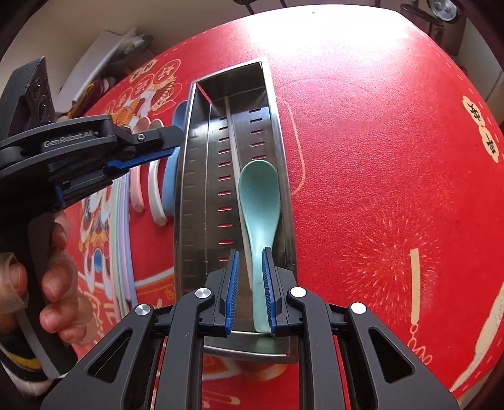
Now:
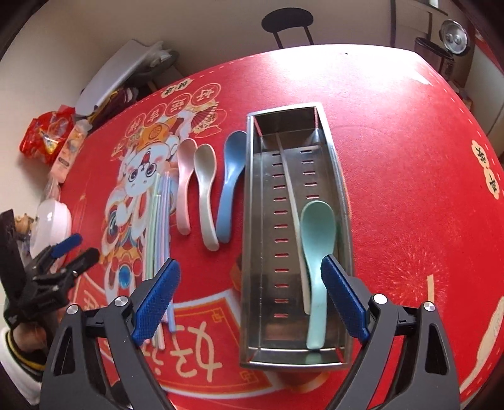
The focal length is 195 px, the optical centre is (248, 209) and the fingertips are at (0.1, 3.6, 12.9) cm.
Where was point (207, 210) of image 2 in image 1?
[154, 185]
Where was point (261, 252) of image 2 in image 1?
[205, 223]
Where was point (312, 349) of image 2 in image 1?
[262, 332]
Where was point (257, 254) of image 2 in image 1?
[197, 225]
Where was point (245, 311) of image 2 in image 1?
[178, 286]
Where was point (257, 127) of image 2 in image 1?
[204, 94]
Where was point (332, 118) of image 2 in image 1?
[287, 73]
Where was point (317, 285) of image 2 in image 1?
[257, 258]
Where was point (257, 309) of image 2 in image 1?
[200, 285]
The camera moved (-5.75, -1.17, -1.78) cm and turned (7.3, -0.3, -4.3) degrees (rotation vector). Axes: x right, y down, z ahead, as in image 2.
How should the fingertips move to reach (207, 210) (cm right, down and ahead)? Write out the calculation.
In image 1: (154, 185)
Lens distortion: too large to triangulate
Depth ≈ 22.3 cm
Right of the camera = (x − centre x) × depth / focal length = (207 − 248) × 22.3 / 195 = -4.7 cm
Down from the camera = (y − centre y) × depth / focal length = (210 − 209) × 22.3 / 195 = 0.1 cm
Offset = (right, down, depth) − fingertips = (-4.7, 0.1, 22.3) − (0.1, 3.6, 12.9) = (-4.8, -3.5, 9.4) cm
Between the fingers? no
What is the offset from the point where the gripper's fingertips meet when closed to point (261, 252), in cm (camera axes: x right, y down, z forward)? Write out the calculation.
In image 1: (205, 223)
Lens distortion: small
Corrected for the turn = (205, 223) rotated by (-7.3, 0.3, 4.3) degrees = (203, 245)
Disparity in x = 203 − 261 = -58 px
Pixels from centre = 203 − 248 = -45 px
Depth = (focal length × move right − pixels from centre × move ahead) / disparity = (195 × (-5.75) − (-45) × (-1.78)) / (-58) = (-1121.25 − 80.1) / (-58) = -1201.35 / (-58) = 20.7 cm
Right of the camera = (x − centre x) × depth / focal length = (261 − 248) × 20.7 / 195 = 1.4 cm
Down from the camera = (y − centre y) × depth / focal length = (252 − 209) × 20.7 / 195 = 4.6 cm
Offset = (right, down, depth) − fingertips = (1.4, 4.6, 20.7) − (0.1, 3.6, 12.9) = (1.3, 1.0, 7.8) cm
Between the fingers? no
